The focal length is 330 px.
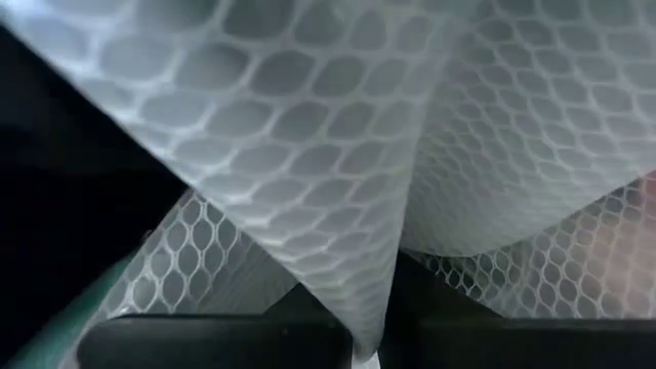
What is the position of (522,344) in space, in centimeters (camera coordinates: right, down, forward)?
(2.1, 1.7, 3.5)

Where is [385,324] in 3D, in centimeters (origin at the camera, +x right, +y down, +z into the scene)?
(1.3, 3.1, 7.6)

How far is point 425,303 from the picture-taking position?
61mm

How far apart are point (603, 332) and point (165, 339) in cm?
4.6

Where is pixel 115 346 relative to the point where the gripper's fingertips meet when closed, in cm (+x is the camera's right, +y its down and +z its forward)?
(-3.3, -0.2, -7.5)

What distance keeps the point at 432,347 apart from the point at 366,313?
0.060ft

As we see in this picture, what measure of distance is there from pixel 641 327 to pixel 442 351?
0.93 inches

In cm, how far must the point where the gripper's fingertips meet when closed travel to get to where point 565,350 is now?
7.6

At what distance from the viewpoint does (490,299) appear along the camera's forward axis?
4.61 inches

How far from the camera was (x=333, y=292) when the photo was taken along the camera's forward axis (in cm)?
6.3

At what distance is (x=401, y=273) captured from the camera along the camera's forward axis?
0.07 meters

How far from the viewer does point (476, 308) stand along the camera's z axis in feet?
0.20

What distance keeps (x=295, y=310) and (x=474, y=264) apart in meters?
0.09

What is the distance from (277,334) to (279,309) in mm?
24

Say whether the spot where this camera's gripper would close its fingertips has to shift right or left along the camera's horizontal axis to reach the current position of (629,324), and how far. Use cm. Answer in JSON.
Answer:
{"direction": "right", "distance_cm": 2.2}

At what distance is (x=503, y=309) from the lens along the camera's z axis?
116mm

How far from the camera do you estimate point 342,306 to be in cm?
6.0

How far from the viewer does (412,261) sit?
0.08 m

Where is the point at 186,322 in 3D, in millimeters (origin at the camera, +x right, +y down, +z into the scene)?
(-15, 14, 34)

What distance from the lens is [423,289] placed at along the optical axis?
6.6cm
